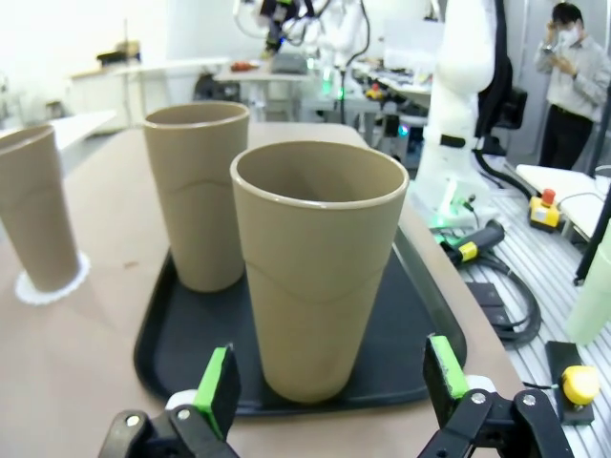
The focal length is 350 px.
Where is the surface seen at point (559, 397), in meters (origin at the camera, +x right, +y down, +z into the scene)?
(0.341, 0.221, 0.342)

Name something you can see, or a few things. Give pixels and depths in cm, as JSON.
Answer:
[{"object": "coaster", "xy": [76, 281], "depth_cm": 30.9}]

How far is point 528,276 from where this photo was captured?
59.1 cm

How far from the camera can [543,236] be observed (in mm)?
723

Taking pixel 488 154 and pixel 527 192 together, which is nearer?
pixel 527 192

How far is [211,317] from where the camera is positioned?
0.286 metres

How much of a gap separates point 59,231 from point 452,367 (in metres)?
0.341

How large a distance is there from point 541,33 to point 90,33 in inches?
206.20

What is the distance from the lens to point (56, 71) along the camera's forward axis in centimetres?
346.5

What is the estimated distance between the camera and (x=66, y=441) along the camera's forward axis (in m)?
0.167

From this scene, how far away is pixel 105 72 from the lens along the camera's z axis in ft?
9.901

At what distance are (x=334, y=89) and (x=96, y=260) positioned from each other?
2.068 metres

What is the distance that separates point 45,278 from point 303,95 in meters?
2.045

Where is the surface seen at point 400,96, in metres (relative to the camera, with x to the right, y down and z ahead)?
(0.647, -0.950, 2.239)

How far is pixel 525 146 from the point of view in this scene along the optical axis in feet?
10.254

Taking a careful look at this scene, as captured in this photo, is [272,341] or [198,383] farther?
[198,383]

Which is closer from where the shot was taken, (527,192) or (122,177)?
(122,177)

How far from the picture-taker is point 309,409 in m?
0.212
